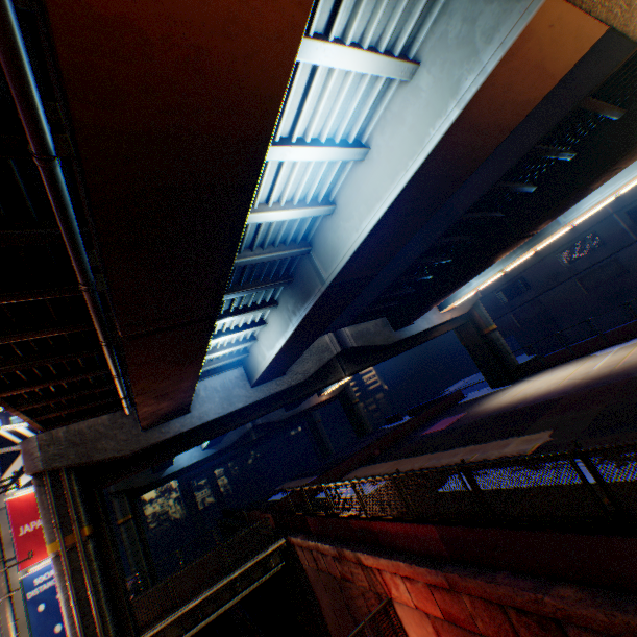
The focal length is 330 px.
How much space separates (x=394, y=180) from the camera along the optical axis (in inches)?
273

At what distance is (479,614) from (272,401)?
14.0m

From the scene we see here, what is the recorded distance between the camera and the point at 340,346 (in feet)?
73.0

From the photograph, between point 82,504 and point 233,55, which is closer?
point 233,55

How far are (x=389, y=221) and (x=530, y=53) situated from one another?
373cm

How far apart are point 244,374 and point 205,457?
2686cm

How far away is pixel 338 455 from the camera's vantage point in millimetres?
40307

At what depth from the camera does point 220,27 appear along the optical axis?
9.62ft

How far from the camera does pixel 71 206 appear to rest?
175 inches

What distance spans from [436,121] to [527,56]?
57.9 inches

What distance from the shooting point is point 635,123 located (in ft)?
37.7

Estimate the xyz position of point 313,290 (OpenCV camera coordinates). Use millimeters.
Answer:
(-157, -898, 10627)

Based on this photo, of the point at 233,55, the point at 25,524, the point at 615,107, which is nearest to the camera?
the point at 233,55

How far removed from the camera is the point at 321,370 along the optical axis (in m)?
22.1

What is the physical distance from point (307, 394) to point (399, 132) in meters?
17.3

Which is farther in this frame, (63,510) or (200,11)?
(63,510)

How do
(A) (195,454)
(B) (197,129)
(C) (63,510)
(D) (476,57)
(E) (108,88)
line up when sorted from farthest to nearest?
(A) (195,454), (C) (63,510), (D) (476,57), (B) (197,129), (E) (108,88)

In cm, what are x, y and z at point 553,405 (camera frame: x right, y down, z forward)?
(1142, 421, 1610)

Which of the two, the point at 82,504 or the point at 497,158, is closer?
the point at 497,158

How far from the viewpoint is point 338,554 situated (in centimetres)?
1265

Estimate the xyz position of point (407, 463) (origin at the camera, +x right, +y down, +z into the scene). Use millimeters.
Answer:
(5202, 8476, 19534)

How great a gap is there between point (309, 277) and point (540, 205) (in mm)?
11432

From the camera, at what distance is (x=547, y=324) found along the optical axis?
129 ft
